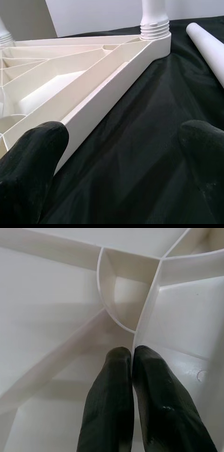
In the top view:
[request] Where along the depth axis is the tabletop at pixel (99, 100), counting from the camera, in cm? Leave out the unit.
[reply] 19.1
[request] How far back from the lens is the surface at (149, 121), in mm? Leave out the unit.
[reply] 195
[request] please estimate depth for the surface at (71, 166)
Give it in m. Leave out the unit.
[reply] 0.166
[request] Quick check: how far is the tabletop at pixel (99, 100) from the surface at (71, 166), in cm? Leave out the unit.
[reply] 6.9
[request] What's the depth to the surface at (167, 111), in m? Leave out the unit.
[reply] 0.201
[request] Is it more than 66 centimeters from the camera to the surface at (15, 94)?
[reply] no
